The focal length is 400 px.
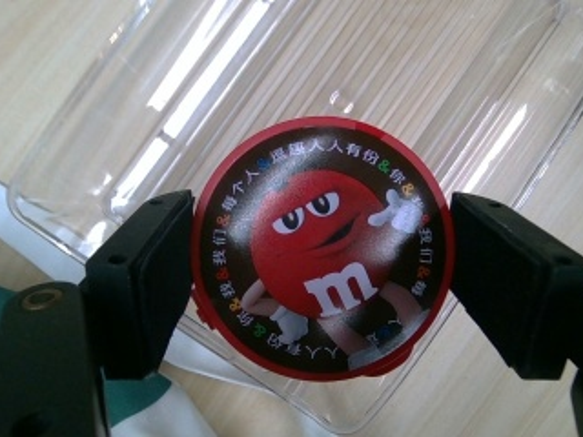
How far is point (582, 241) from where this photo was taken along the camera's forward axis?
0.229m

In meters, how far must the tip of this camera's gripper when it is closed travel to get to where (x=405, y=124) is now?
0.138

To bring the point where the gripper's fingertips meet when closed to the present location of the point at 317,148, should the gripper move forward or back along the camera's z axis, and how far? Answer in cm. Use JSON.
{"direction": "back", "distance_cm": 2.5}

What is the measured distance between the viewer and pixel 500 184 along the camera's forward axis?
22.8 centimetres

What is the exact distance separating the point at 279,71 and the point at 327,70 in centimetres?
2.7

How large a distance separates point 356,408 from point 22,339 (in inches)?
8.07

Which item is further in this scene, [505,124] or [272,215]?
[505,124]

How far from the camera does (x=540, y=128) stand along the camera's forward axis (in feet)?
0.750

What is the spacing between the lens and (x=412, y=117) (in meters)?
0.226

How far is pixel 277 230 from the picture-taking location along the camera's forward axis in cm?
8.7

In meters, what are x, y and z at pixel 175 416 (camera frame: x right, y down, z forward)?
(-0.060, 0.103, 0.206)

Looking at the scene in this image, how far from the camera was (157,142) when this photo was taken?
8.72 inches

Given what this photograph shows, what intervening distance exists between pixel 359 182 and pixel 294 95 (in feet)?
0.496

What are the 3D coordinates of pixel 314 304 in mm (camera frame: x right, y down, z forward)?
(5, 19, 86)

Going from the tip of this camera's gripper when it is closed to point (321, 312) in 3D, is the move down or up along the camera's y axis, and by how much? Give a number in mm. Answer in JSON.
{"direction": "down", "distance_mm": 18}

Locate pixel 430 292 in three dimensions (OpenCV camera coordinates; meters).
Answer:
(0.031, 0.016, 0.088)

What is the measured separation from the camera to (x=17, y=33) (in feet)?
0.719

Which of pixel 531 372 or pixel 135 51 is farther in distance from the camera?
pixel 135 51

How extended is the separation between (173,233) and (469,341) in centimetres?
20.3

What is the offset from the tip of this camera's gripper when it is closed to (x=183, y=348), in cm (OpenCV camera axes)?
(-7.1, 7.0, 10.6)

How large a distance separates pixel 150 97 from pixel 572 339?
218 mm

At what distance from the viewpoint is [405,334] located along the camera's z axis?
0.087 metres

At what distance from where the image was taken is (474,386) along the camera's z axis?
0.227 meters

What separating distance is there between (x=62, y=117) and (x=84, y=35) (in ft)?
0.156

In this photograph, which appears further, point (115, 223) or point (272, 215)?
point (115, 223)
